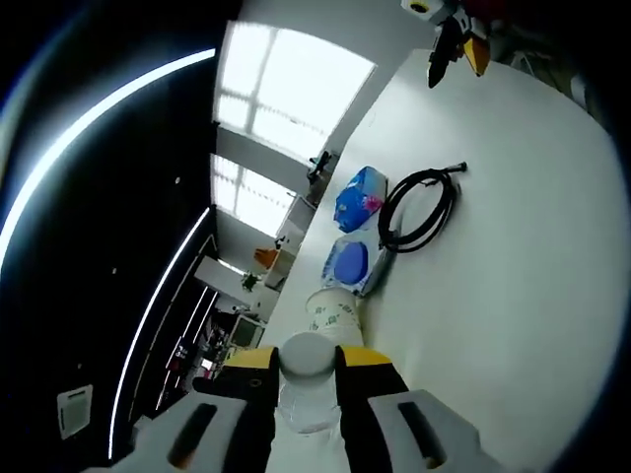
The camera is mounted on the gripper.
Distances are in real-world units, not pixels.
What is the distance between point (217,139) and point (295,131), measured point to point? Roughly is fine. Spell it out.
One hundred fifty-one centimetres.
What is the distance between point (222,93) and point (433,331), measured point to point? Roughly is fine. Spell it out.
Three hundred forty centimetres.
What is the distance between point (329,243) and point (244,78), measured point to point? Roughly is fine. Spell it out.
Two hundred seventy-one centimetres.
